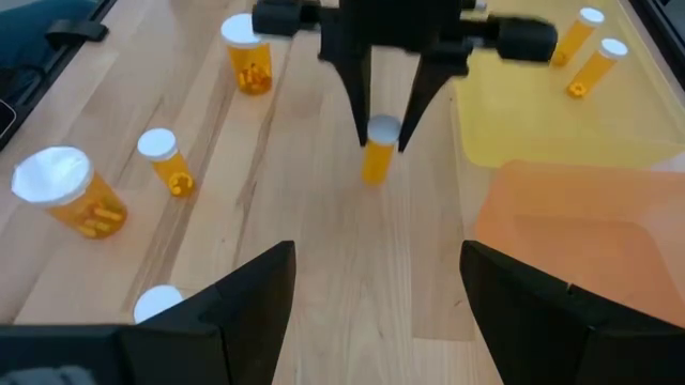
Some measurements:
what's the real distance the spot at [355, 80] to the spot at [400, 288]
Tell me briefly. About 6.3 in, straight-line.
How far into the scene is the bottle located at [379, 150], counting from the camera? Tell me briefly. About 10.6 in from the camera.
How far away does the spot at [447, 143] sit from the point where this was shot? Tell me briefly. Maybe 14.0 in.
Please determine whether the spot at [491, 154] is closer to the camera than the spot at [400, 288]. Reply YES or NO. NO
